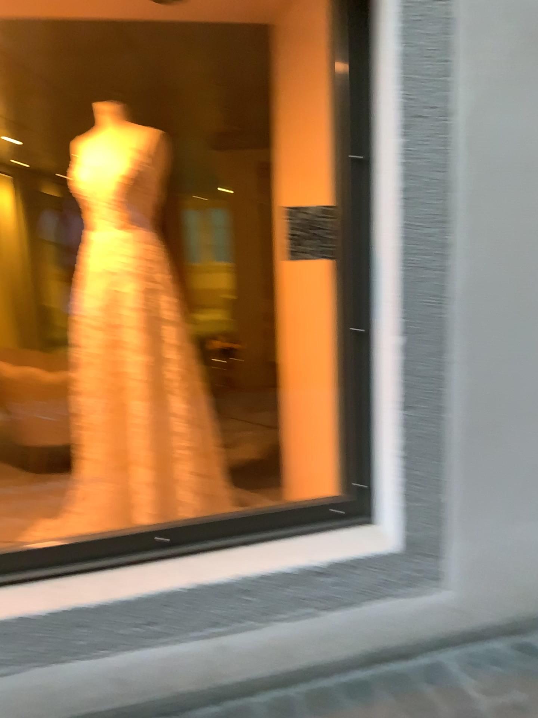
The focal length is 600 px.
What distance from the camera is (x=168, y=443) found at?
2.35m

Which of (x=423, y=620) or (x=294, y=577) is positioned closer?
(x=294, y=577)

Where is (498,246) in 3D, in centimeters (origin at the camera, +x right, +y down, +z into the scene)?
(64, -29, 167)

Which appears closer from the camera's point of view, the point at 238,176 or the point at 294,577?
the point at 294,577

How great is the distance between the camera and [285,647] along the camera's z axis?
168cm

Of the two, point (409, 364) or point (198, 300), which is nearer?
point (409, 364)

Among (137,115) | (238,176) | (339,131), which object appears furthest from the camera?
(238,176)

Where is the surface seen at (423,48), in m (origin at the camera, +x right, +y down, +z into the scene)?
(0.39, -0.77, 1.51)

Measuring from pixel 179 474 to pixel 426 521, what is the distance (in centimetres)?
104

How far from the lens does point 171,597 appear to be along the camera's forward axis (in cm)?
157

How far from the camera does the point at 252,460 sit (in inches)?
139

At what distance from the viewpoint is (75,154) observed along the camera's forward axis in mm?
2209

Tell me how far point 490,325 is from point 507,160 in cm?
45

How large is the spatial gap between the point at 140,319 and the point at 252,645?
1.19 metres

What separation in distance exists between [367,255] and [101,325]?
107 centimetres

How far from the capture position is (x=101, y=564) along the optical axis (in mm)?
1629

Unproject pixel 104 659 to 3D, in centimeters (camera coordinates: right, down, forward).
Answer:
(-42, 79, 154)

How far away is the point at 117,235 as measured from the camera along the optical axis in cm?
219

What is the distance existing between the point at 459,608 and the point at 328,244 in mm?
1173

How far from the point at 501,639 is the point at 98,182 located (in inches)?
80.0

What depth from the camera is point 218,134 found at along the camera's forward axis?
4.45 metres

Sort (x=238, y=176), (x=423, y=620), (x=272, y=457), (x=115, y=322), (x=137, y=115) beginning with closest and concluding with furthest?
(x=423, y=620) < (x=115, y=322) < (x=272, y=457) < (x=137, y=115) < (x=238, y=176)

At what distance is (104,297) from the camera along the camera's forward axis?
7.21 ft
